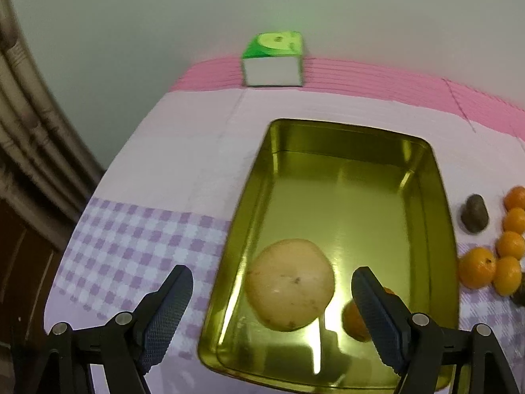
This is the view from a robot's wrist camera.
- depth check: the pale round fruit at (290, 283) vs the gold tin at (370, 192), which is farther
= gold tin
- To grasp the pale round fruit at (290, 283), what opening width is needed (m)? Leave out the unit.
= 0.064
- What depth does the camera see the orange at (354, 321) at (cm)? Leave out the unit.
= 15.7
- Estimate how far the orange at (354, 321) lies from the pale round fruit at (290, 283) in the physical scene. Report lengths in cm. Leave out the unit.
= 6.1
